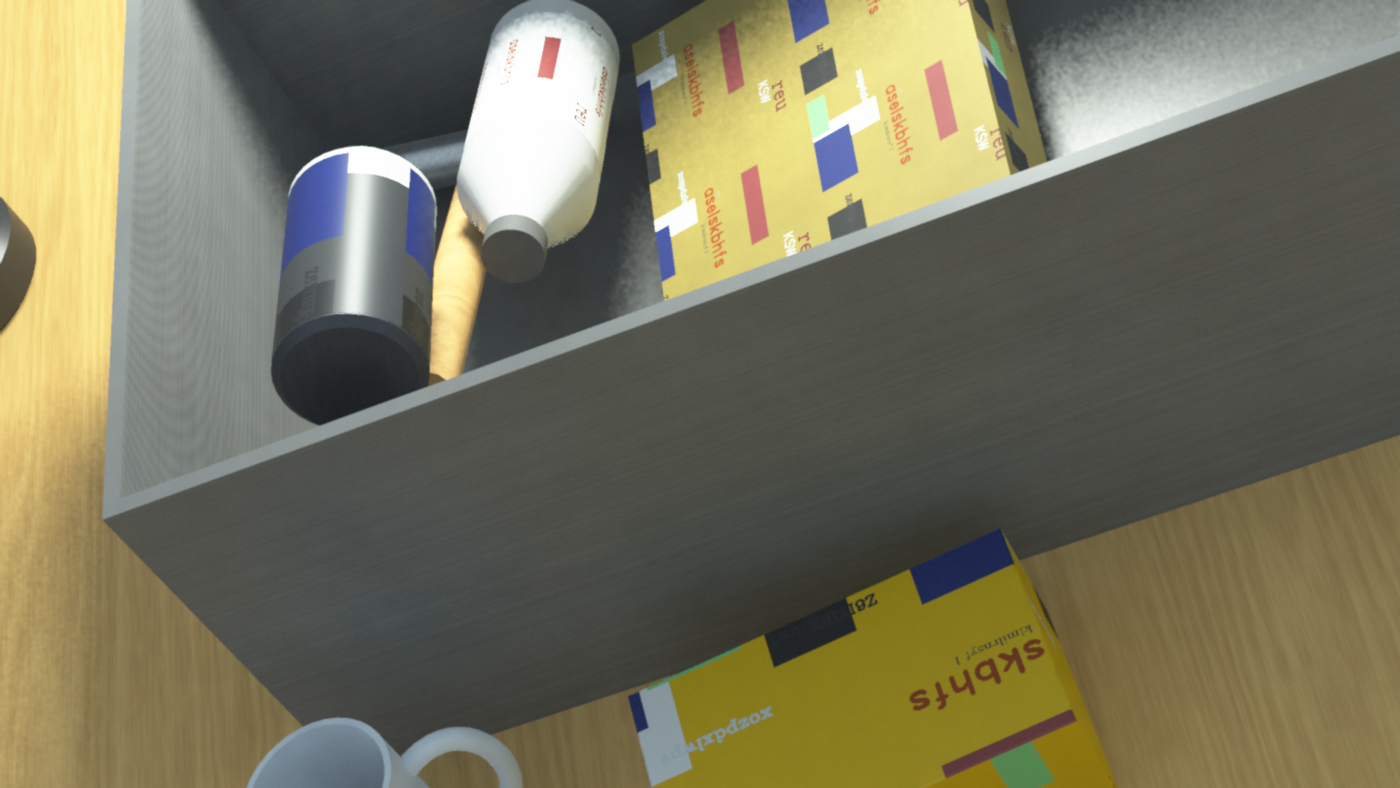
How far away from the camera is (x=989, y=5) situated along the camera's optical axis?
1386 millimetres

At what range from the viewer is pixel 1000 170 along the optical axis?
50.50 inches

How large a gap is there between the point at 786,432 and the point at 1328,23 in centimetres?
38.0

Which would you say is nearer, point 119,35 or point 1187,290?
point 1187,290

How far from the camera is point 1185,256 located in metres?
1.130

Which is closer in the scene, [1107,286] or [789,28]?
[1107,286]

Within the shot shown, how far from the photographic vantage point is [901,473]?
121.3 cm

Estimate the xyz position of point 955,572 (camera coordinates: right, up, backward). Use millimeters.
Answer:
(105, -74, -1193)

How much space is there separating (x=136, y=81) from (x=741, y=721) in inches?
16.91

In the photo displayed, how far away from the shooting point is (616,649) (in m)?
1.286

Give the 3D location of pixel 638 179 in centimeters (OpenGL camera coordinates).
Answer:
(-3.2, 11.2, -150.3)

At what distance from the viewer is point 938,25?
4.454ft

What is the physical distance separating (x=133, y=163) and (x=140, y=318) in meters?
0.089

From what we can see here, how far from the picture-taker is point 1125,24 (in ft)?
4.695

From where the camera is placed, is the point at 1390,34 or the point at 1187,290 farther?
the point at 1390,34

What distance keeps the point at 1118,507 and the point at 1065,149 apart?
0.226 metres

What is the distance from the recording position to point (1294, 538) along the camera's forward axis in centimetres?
121.7
